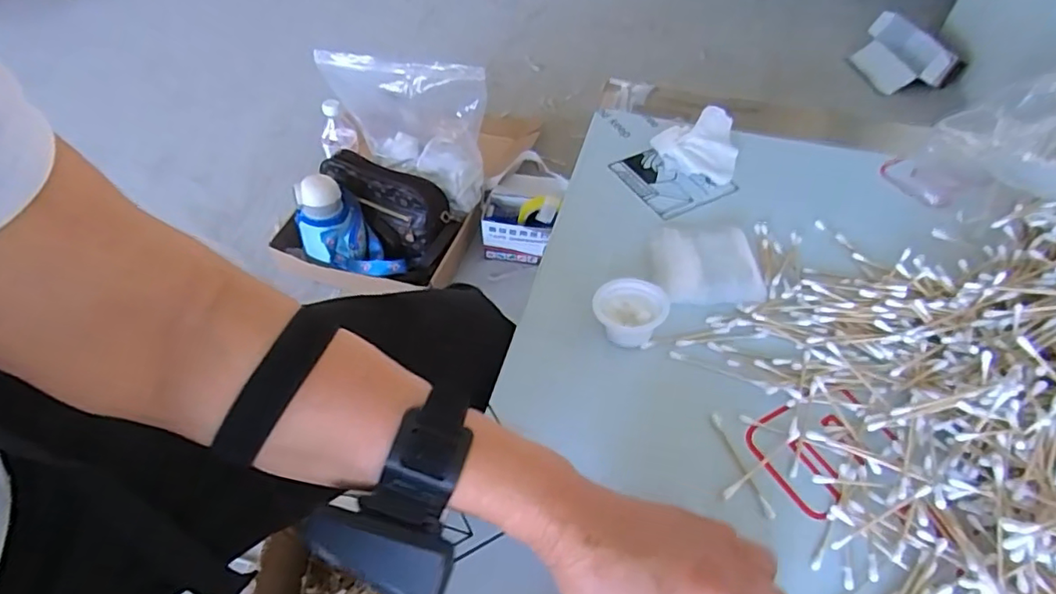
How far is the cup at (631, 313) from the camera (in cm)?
43.6
